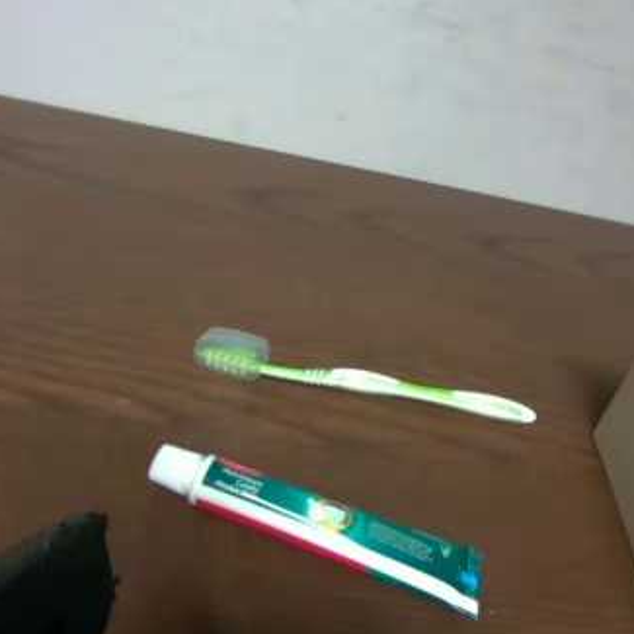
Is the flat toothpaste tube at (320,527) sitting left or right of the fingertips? left
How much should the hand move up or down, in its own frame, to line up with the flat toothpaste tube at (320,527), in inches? down by 5 inches
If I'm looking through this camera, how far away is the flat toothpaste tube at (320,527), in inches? 10 inches
